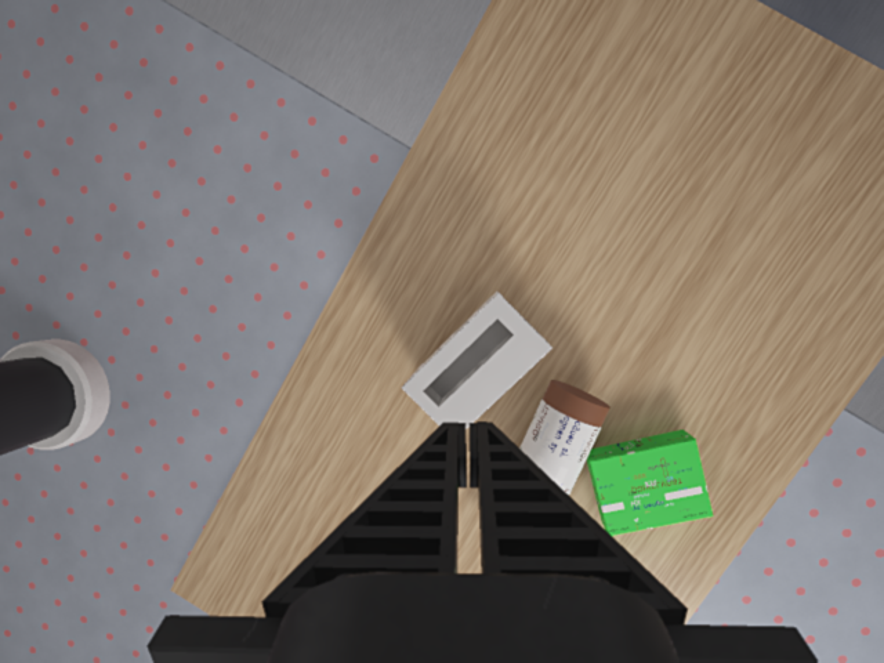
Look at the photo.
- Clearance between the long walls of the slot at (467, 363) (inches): 0.6
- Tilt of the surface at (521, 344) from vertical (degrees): 90
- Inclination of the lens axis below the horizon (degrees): 82
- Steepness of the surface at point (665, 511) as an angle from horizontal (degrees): 0
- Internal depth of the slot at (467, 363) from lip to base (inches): 1.0
